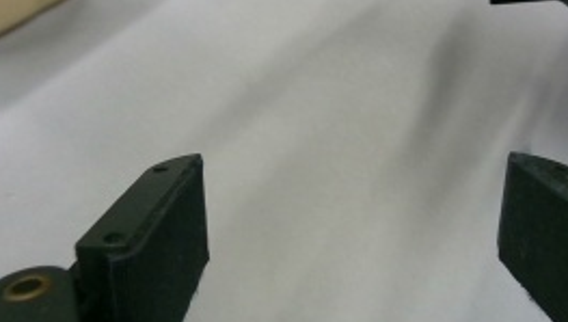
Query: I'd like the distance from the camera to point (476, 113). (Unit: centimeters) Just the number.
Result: 25
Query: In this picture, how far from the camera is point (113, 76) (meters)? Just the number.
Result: 0.23
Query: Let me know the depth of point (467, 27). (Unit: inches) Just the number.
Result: 11
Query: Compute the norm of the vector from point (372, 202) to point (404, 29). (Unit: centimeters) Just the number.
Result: 12
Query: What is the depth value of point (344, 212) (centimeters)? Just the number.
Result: 21
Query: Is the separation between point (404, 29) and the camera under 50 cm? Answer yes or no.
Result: yes
